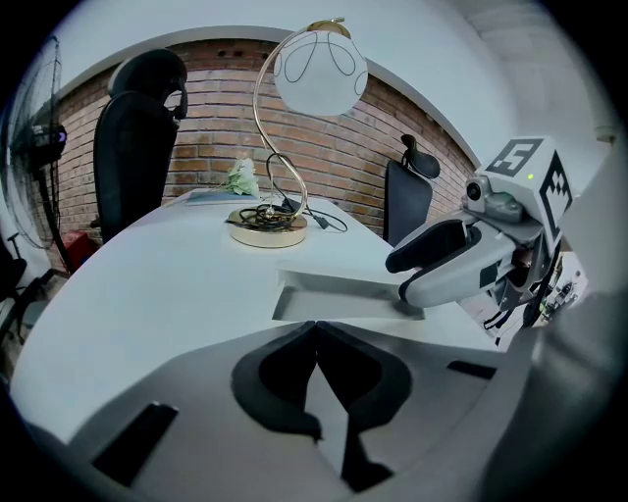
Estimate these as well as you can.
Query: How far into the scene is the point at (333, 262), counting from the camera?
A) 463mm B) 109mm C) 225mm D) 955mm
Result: C
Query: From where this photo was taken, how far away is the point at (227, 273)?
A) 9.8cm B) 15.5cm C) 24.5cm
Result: B
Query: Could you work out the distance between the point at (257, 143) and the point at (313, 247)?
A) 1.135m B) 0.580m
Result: B
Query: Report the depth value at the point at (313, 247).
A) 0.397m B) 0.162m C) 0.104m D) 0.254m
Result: D
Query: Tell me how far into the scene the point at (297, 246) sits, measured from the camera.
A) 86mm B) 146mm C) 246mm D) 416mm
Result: C
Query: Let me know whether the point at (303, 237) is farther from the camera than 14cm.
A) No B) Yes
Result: B
